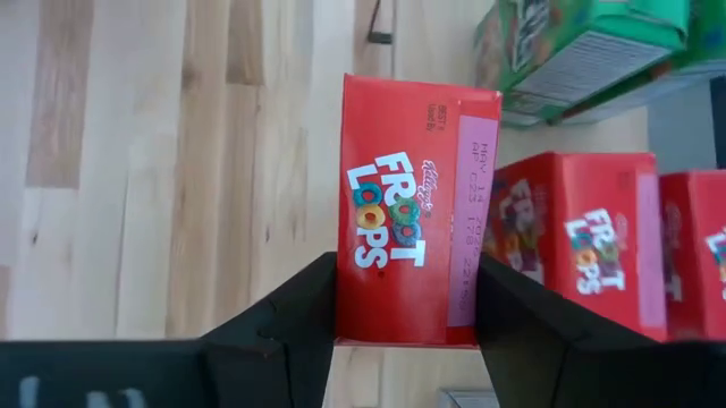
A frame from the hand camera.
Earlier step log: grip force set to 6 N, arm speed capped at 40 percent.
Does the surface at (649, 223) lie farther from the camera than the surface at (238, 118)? No.
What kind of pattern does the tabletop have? Wood grain in long planks
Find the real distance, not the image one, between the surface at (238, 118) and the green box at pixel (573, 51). About 31.6cm apart.
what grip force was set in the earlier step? The grip force was set to 6 N.
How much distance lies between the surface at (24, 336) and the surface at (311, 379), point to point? Best guess: 41.1cm.
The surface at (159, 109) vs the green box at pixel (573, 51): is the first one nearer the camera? No.
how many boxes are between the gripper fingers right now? There is one box between the fingers.
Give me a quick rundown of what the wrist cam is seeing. The black gripper is holding a small red Froot Loops box over a light wood surface. More red cereal boxes sit to the right, with green boxes in the upper right corner.
